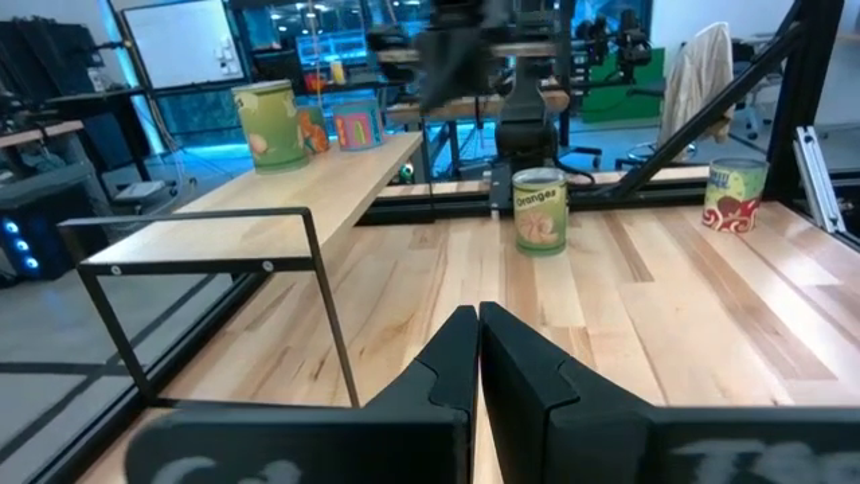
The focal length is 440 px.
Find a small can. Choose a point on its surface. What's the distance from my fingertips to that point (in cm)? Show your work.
Where the fingertips would meet: at (474, 322), depth ≈ 11.0 cm
Small can: at (356, 114), depth ≈ 55.7 cm
Forward = object depth − fingertip depth = 55.7 − 11.0 = 44.7 cm
Right of the fingertips ≈ -11.0 cm
Down from the fingertips ≈ -18.7 cm
Distance = √(forward² + right² + down²) = √(44.7² + (-11.0)² + (-18.7)²) = 49.7 cm
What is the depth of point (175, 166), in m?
3.686
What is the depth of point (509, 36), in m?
0.384
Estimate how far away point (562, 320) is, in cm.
44.1
